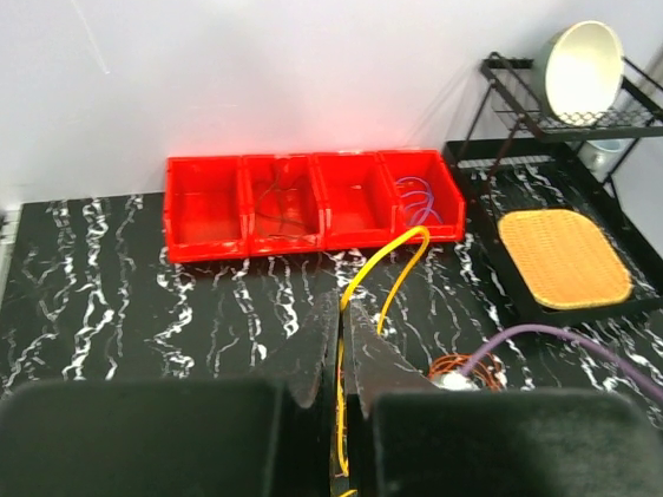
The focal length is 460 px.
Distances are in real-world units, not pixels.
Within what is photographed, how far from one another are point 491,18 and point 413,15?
135 millimetres

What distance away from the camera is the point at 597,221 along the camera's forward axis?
87.1 centimetres

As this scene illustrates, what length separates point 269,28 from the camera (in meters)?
0.640

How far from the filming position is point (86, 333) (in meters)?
0.642

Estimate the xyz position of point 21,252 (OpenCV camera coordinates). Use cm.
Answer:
(-47.1, 0.5, 71.3)

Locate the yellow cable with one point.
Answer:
(414, 236)

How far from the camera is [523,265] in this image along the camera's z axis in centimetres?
72.5

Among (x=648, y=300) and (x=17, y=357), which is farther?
(x=648, y=300)

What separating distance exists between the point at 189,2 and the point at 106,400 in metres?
0.664

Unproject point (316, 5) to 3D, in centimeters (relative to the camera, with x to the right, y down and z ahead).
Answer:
(-2.0, -33.4, 62.9)

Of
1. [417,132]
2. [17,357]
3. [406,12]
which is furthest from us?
[417,132]

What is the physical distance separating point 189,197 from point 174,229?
0.114 metres

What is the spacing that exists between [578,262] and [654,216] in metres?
0.292

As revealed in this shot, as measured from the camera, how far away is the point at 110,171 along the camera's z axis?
76.2 centimetres

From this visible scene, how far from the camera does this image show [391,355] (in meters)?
0.095

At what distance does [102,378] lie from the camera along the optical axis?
0.605m

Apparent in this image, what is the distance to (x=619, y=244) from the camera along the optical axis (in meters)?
0.828

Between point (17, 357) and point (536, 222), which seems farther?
point (536, 222)
